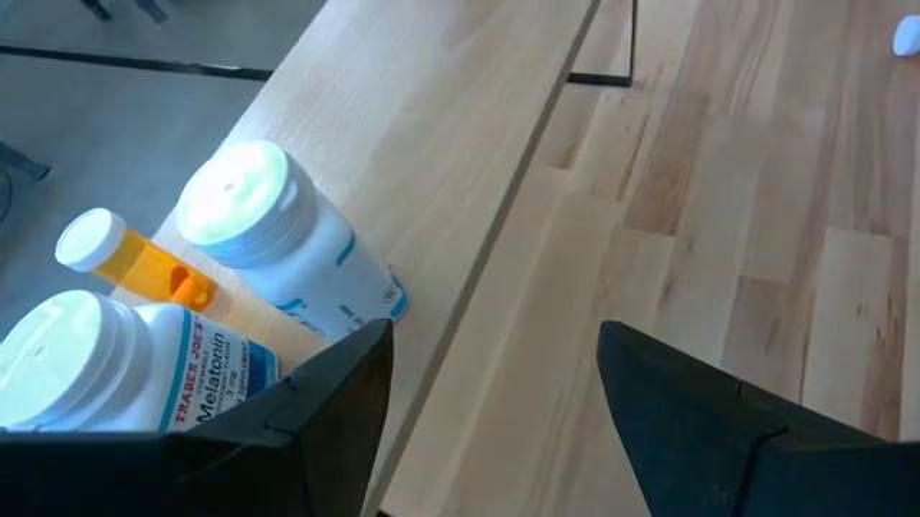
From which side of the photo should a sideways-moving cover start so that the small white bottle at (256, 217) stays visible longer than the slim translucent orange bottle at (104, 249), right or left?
left
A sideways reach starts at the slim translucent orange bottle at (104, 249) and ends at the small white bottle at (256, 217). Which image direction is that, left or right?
right
